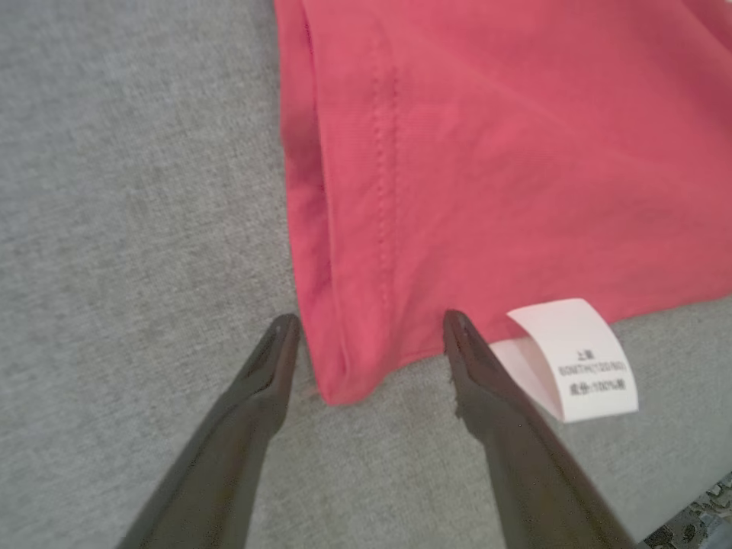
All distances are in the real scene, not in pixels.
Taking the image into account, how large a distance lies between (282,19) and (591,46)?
9.6 cm

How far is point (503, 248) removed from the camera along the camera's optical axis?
0.110 m

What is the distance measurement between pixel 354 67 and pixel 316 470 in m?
0.106

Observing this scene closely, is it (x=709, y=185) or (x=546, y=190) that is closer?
(x=546, y=190)

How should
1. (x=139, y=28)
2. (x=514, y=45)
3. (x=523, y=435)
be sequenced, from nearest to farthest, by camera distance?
(x=523, y=435) < (x=139, y=28) < (x=514, y=45)

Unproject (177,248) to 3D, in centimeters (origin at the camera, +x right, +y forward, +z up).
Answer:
(-4.6, 9.2, 0.6)

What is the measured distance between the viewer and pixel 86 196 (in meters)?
0.086

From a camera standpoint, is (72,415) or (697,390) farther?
(697,390)

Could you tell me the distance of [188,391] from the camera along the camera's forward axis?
0.093 metres

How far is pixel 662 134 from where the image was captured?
12.8 centimetres

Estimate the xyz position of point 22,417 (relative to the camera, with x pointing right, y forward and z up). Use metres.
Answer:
(-0.081, 0.084, -0.034)

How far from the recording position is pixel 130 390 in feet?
0.295

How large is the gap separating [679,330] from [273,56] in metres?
0.177

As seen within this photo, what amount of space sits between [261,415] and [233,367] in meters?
0.026

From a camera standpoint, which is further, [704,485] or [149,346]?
[704,485]

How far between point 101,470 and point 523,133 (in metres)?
0.141

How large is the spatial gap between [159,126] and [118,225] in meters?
0.026

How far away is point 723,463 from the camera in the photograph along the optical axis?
18.0 centimetres

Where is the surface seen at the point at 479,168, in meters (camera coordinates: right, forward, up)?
(0.031, 0.101, 0.029)

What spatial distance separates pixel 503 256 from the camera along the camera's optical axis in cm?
11.0

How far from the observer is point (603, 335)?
9.6cm

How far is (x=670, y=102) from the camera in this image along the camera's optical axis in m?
0.128

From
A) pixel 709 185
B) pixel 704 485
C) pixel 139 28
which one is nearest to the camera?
pixel 139 28
